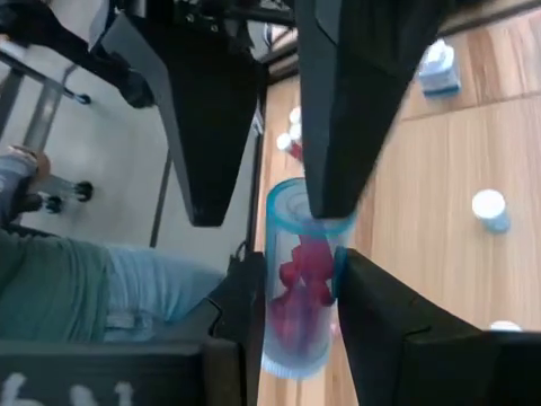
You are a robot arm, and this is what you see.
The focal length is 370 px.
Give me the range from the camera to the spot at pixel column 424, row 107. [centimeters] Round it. Approx. 54 cm
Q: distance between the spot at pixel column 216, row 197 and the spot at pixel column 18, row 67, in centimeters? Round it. Approx. 344 cm
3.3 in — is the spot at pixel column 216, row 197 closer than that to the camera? No
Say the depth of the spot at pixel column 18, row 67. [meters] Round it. Approx. 2.76 m
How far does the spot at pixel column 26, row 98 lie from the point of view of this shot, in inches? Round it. Approx. 114 in
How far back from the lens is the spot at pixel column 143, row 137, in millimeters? Approx. 2620 mm
